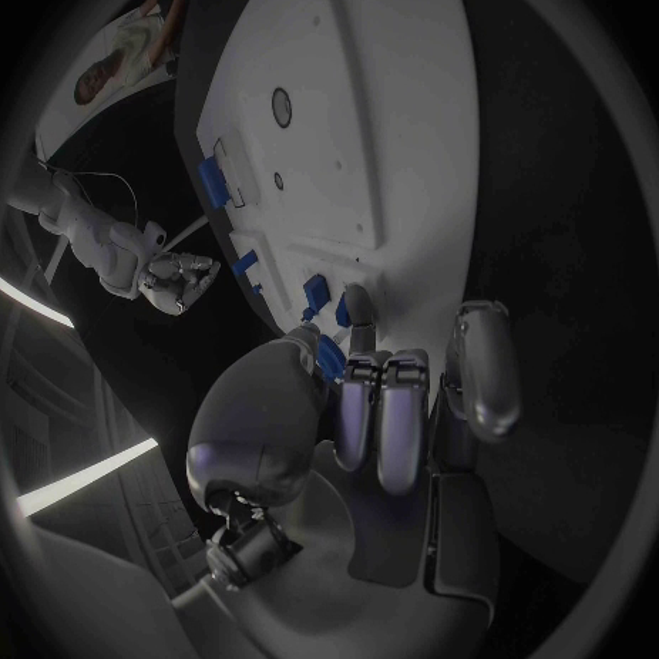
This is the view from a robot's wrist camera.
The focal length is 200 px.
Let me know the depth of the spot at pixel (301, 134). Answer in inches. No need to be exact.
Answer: 4
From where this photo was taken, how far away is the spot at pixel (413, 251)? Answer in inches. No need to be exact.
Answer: 4
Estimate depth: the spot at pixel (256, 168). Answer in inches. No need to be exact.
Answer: 7
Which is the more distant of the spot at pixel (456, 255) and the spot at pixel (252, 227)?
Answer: spot at pixel (252, 227)
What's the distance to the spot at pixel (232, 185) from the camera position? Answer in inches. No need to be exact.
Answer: 7
